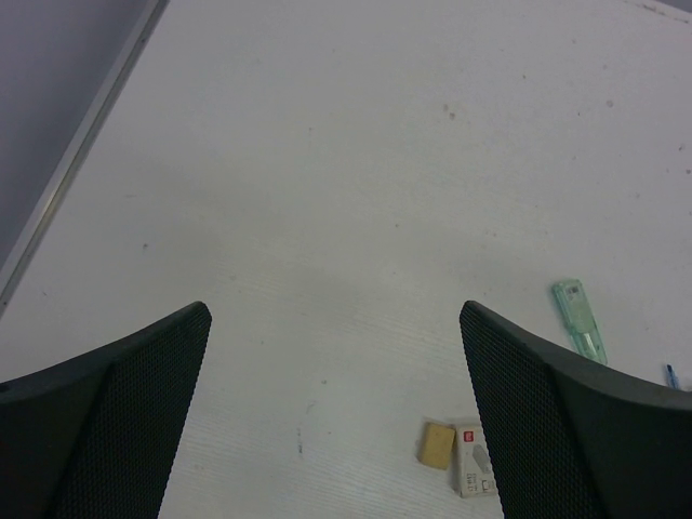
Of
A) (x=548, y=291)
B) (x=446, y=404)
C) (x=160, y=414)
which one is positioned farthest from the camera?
(x=548, y=291)

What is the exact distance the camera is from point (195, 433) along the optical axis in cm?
33.2

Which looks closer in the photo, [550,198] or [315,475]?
[315,475]

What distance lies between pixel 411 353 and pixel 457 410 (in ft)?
0.204

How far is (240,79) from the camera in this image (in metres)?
0.407

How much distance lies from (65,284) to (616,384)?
0.394 meters

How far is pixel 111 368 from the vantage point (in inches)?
3.55

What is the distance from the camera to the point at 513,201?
41.1 cm

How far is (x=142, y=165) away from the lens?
37.6 cm

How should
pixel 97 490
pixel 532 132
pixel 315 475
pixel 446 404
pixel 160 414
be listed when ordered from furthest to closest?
pixel 532 132
pixel 446 404
pixel 315 475
pixel 160 414
pixel 97 490

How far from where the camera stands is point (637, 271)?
0.409 meters

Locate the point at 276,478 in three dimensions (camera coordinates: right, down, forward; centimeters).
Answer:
(-6.1, 17.1, 33.1)

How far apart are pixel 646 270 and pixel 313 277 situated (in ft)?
1.069

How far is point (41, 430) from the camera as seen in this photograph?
0.228 ft

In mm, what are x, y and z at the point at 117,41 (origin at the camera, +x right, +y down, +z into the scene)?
(-234, -220, 415)

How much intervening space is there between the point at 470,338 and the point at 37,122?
423 mm

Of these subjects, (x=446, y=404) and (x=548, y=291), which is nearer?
(x=446, y=404)

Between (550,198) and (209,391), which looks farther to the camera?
(550,198)

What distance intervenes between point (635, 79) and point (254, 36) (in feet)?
1.361

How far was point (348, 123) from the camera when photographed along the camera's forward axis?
409 mm

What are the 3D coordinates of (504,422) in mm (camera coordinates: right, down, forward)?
(40, 42, 110)

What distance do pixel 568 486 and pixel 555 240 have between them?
1.201ft

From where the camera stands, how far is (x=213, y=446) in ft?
1.087
